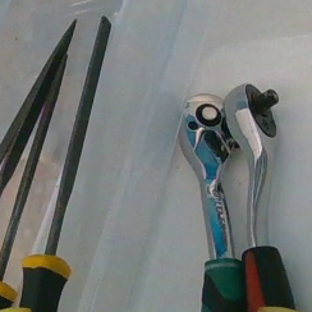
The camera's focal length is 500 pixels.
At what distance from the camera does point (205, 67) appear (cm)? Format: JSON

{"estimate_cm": 28.8}

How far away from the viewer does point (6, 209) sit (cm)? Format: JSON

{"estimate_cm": 20.6}

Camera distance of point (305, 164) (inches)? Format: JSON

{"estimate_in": 9.1}

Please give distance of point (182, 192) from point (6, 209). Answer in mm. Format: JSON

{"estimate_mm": 91}

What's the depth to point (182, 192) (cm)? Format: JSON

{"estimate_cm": 25.7}

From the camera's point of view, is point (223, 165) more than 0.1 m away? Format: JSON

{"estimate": true}

